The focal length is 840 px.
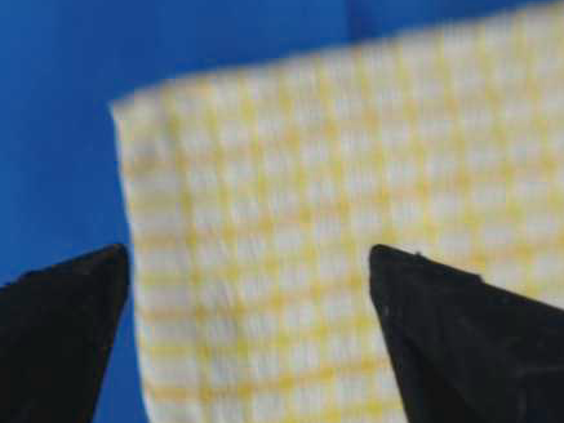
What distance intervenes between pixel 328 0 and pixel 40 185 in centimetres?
13.0

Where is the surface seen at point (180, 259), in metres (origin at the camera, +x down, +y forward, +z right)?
(0.016, 0.279, -0.034)

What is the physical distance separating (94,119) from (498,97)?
5.86 inches

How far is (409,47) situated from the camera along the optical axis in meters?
0.292

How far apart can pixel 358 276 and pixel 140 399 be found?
8.2cm

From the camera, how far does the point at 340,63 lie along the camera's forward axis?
0.295 meters

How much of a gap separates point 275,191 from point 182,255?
0.038 m

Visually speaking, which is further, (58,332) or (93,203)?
(93,203)

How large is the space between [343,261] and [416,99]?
6.0 cm

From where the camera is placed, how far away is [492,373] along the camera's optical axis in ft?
0.308

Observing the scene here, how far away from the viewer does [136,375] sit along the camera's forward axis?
275 mm

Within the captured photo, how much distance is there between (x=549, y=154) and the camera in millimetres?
268

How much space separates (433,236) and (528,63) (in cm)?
6.7

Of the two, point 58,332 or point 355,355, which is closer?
point 58,332

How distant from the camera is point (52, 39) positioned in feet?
1.116

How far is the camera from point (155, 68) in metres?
0.325

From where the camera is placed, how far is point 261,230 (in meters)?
0.280

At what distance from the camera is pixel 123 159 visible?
0.294m

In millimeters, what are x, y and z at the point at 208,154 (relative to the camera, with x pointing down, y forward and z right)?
(-20, 291, -26)

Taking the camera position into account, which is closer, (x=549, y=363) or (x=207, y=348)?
(x=549, y=363)

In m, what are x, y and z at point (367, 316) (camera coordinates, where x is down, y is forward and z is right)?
(0.033, 0.263, 0.027)
